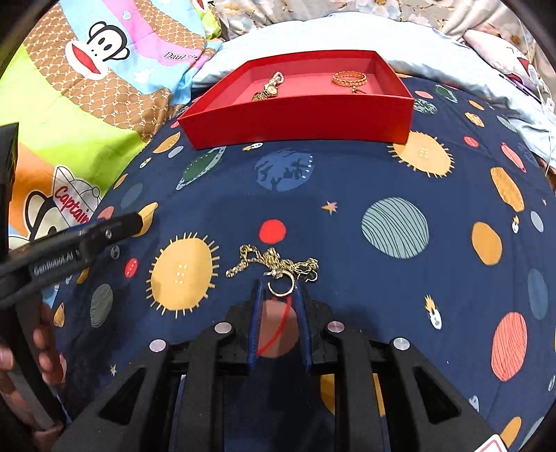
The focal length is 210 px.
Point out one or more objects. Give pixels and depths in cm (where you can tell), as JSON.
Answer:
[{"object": "red tray", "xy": [299, 121], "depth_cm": 18.1}, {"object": "colourful monkey-print quilt", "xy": [86, 86]}, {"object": "gold watch", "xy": [269, 88], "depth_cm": 27.0}, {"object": "tangled gold chain", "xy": [274, 264]}, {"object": "gold bangle", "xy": [349, 78]}]

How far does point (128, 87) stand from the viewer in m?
0.315

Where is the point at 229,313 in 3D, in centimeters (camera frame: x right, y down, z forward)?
(-2.2, 3.6, 9.1)

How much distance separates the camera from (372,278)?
120 mm

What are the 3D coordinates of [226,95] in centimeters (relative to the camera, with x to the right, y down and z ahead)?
(-8.2, -21.6, 27.8)

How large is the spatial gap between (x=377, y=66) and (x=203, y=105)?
279 mm

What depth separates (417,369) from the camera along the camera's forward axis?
51 mm

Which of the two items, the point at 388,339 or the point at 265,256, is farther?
the point at 265,256

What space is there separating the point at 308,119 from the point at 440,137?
149mm

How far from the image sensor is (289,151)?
18.7cm

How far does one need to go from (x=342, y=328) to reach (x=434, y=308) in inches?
2.85

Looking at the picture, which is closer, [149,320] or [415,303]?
[415,303]

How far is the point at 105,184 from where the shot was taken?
27.5 cm

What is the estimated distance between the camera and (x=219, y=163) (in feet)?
0.694

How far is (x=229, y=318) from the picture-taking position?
0.088 metres

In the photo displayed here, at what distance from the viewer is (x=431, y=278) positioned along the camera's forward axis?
0.108 meters

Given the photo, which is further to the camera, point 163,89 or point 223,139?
point 163,89

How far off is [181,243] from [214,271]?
0.045 m
